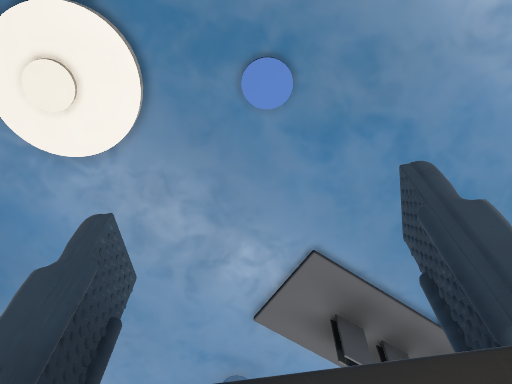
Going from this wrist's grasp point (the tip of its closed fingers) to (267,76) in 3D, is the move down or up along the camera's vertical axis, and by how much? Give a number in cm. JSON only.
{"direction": "up", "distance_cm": 10.0}

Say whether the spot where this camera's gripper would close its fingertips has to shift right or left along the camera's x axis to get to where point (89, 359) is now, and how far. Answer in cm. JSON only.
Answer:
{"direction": "left", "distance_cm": 4.6}

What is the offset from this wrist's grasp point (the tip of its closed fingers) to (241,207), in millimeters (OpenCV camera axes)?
(-14, 3, 245)

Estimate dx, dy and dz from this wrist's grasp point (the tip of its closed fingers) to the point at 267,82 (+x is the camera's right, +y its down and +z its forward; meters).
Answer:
(0.008, -0.095, 0.192)

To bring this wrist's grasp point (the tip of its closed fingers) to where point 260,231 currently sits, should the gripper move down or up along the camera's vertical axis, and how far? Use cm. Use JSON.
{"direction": "down", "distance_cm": 2.5}

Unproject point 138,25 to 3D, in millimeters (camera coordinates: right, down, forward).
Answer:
(-87, -123, 331)

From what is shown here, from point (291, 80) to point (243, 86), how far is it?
37mm

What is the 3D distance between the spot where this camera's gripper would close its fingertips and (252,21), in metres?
0.22

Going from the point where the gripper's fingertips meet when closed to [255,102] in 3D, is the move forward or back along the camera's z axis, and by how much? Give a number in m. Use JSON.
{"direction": "forward", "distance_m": 0.199}

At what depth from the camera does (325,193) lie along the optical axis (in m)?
0.39

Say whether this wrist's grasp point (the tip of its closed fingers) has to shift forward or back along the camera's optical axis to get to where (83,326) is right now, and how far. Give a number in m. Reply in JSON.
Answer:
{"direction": "back", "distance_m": 0.034}

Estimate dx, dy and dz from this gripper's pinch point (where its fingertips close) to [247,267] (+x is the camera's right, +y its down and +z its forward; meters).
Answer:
(-0.009, 0.061, 0.273)

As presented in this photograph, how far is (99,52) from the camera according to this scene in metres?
0.33

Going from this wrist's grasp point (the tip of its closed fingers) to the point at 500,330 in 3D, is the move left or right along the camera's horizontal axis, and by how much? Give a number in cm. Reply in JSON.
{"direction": "right", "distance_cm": 4.2}

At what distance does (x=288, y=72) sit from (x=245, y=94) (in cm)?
3.7

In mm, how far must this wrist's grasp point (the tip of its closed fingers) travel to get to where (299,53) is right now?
222

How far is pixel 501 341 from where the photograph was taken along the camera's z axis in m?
0.08

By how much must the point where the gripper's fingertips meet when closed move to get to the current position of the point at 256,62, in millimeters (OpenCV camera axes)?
(-1, -109, 185)

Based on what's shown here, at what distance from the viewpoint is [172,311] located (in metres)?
0.45

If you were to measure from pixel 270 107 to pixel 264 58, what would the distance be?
0.04 meters
